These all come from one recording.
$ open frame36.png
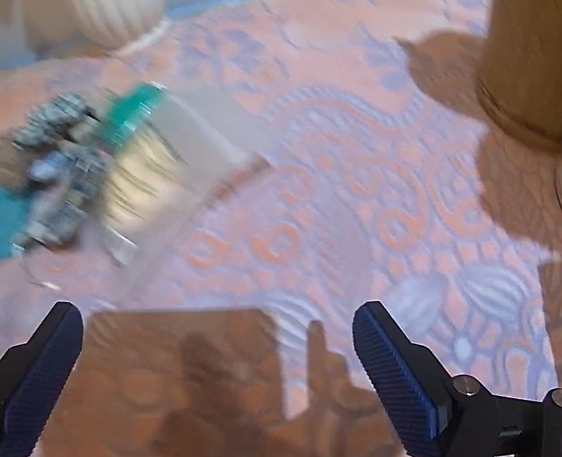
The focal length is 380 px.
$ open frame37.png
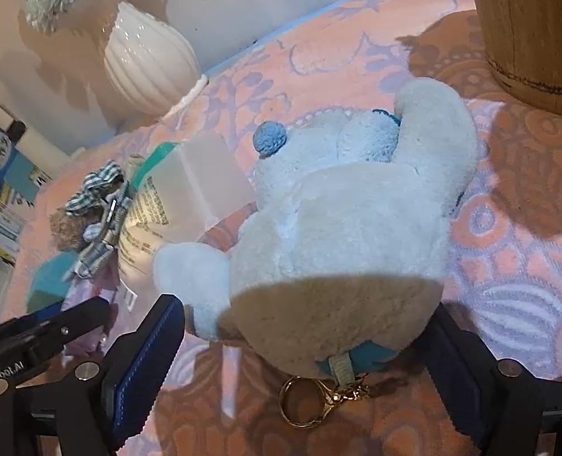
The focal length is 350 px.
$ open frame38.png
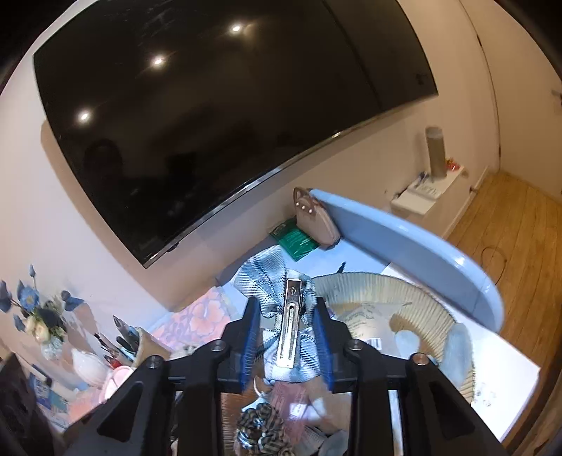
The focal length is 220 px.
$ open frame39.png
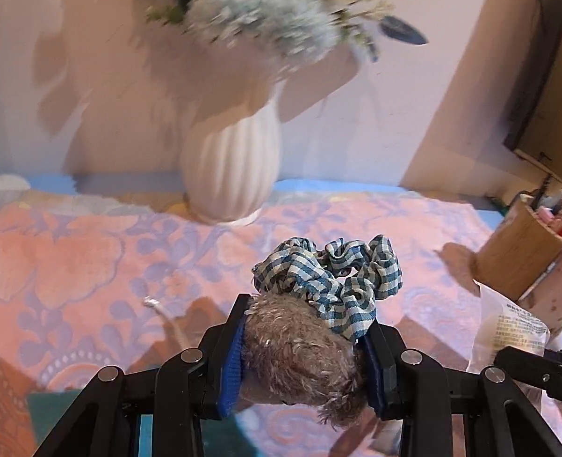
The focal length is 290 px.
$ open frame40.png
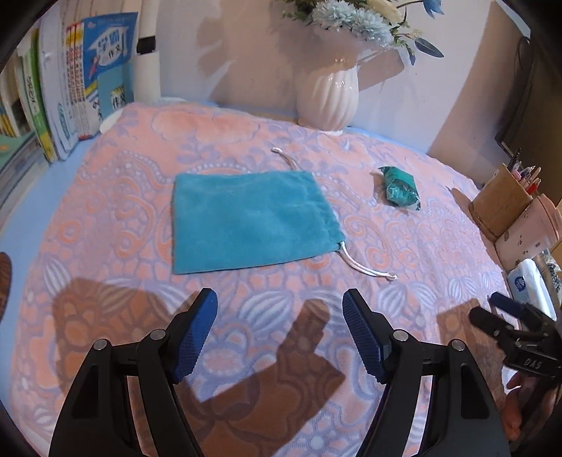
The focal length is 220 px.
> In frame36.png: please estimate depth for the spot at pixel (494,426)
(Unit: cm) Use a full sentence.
The camera sees the spot at pixel (494,426) at a depth of 6.3 centimetres.
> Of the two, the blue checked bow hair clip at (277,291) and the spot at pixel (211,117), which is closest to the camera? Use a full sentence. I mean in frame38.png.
Between the blue checked bow hair clip at (277,291) and the spot at pixel (211,117), the one that comes first in depth is the blue checked bow hair clip at (277,291).
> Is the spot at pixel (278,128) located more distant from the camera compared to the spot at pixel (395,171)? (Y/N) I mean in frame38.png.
N.
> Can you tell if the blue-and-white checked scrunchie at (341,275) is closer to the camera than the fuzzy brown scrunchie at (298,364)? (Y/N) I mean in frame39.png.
N.
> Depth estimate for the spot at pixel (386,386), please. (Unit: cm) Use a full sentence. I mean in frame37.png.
The picture puts the spot at pixel (386,386) at a depth of 10.6 centimetres.
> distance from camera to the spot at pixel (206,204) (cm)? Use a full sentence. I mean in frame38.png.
From where the picture was taken, the spot at pixel (206,204) is about 32.0 centimetres away.
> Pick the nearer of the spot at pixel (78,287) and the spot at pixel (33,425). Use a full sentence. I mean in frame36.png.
Of the spot at pixel (78,287) and the spot at pixel (33,425), the camera is closer to the spot at pixel (33,425).
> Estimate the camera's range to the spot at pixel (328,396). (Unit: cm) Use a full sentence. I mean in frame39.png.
The picture puts the spot at pixel (328,396) at a depth of 7.4 centimetres.
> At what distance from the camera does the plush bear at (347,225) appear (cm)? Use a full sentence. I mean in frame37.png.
The plush bear at (347,225) appears at a camera distance of 8.4 centimetres.
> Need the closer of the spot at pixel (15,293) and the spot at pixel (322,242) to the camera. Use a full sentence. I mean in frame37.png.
Of the spot at pixel (15,293) and the spot at pixel (322,242), the camera is closer to the spot at pixel (322,242).
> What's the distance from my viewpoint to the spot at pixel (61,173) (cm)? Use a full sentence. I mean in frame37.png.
From where the picture was taken, the spot at pixel (61,173) is about 43.5 centimetres away.
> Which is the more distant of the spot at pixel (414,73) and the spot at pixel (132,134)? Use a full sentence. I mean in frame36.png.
Between the spot at pixel (414,73) and the spot at pixel (132,134), the object deeper in the scene is the spot at pixel (414,73).
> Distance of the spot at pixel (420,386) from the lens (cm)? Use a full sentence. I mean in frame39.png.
Measured from the camera, the spot at pixel (420,386) is 6.0 centimetres away.
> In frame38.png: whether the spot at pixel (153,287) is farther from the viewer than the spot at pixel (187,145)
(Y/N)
Y.
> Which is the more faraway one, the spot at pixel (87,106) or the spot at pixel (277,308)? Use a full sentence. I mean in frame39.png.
Depth comparison of the spot at pixel (87,106) and the spot at pixel (277,308): the farther is the spot at pixel (87,106).
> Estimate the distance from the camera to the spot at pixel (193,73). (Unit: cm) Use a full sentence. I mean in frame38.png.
The distance between the lens and the spot at pixel (193,73) is 22.1 centimetres.
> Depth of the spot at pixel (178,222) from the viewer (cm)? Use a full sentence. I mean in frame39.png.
The spot at pixel (178,222) lies at roughly 24.9 centimetres from the camera.
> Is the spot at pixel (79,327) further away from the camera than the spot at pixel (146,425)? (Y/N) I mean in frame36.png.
N.
